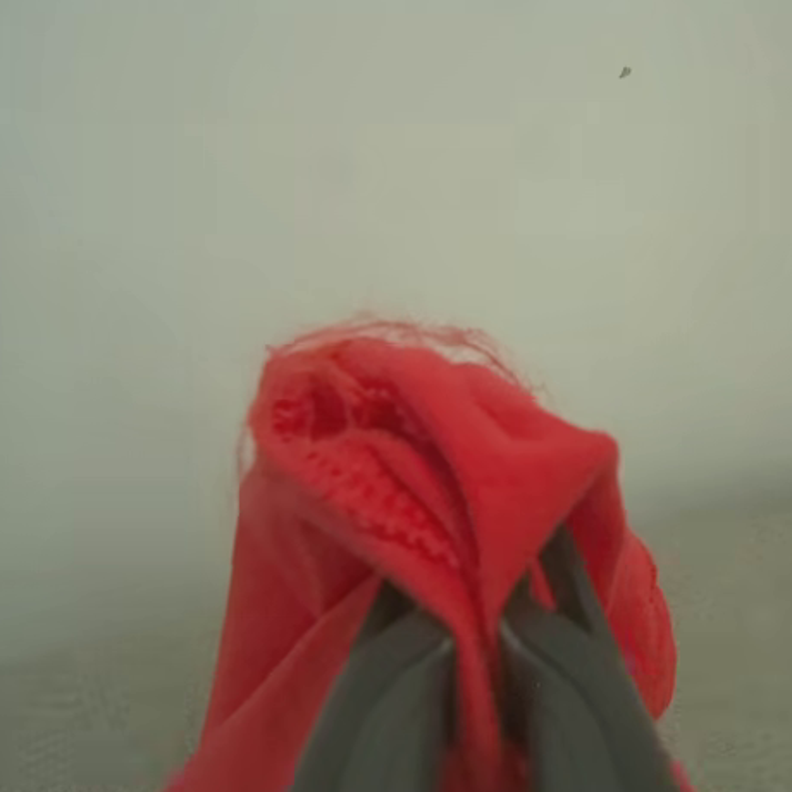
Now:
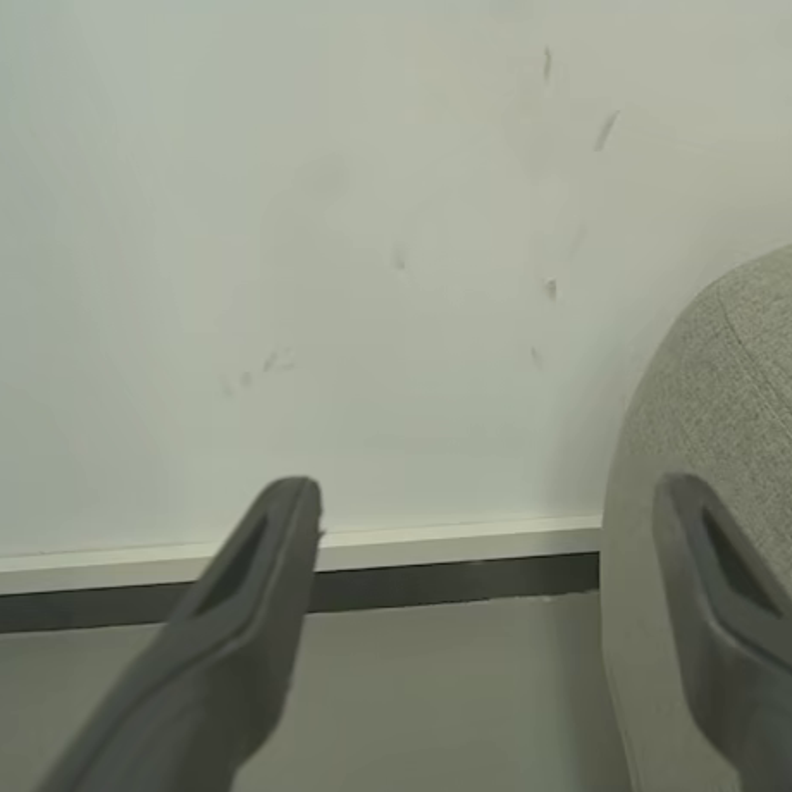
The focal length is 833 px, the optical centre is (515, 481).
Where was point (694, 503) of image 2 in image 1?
moved
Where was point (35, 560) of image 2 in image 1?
out of view
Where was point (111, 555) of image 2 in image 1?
out of view
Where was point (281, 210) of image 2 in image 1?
out of view
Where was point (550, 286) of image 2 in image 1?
out of view
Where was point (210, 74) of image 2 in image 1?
out of view
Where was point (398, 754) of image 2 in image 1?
out of view
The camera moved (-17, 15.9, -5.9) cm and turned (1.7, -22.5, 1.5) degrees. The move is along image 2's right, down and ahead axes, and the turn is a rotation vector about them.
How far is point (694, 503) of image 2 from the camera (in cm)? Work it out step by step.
In image 1: it moved, so can't triangulate
Depth by eye ≈ 10.4 cm
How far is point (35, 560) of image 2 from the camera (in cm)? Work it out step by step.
In image 1: out of view, so can't triangulate
Depth by eye ≈ 59.5 cm
